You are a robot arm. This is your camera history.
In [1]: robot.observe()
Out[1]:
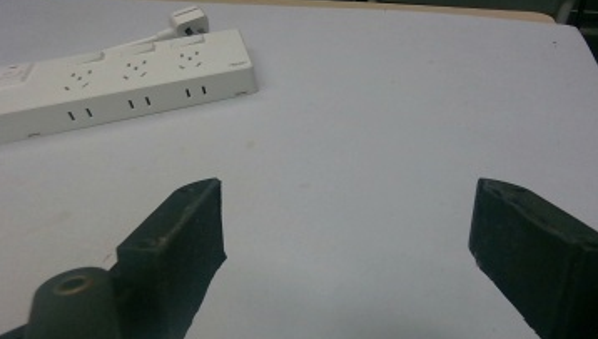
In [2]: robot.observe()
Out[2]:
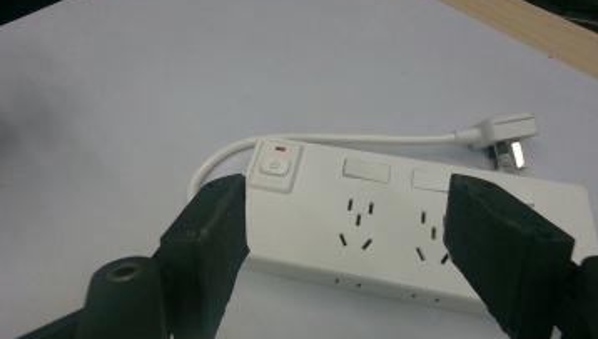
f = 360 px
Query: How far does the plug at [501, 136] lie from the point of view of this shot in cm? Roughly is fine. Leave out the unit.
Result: 23
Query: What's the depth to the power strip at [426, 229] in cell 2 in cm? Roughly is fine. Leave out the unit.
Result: 21
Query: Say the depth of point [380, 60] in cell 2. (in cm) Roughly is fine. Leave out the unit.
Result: 33
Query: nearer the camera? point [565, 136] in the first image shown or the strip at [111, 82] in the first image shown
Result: point [565, 136] in the first image shown
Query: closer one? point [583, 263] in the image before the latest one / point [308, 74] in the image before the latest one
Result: point [583, 263] in the image before the latest one
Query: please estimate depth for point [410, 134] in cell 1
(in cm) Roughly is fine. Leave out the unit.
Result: 25
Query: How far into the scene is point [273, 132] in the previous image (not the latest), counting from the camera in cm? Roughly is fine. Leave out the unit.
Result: 27
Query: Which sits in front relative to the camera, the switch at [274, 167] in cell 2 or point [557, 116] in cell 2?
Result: switch at [274, 167] in cell 2
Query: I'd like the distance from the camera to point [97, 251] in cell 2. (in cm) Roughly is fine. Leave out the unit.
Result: 24
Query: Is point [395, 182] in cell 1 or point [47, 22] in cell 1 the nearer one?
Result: point [395, 182] in cell 1
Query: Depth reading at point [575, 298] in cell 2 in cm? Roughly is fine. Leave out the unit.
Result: 6
